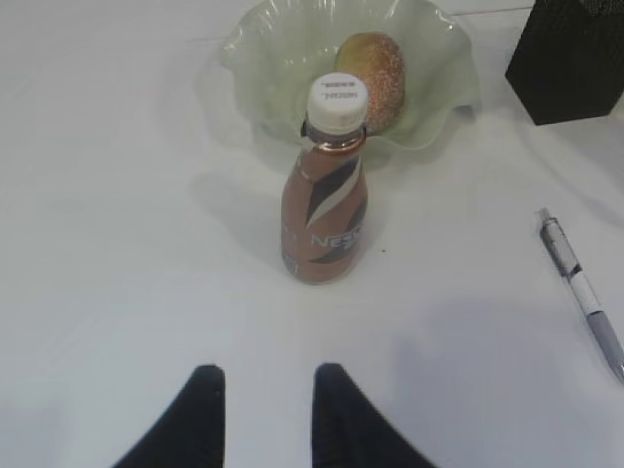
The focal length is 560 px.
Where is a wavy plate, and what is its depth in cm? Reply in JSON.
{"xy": [280, 47], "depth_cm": 54.2}
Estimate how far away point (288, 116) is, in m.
0.523
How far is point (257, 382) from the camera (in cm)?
38.8
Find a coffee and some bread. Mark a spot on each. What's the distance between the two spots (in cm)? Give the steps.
Coffee: at (326, 207), depth ≈ 35.1 cm
Bread: at (372, 63), depth ≈ 46.9 cm
Difference in the image plane ≈ 13.9 cm
Depth difference = 46.9 − 35.1 = 11.8 cm
Straight-line distance = √(difference in the image plane² + depth difference²) = √(13.9² + 11.8²) = 18.2 cm
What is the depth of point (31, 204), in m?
0.478
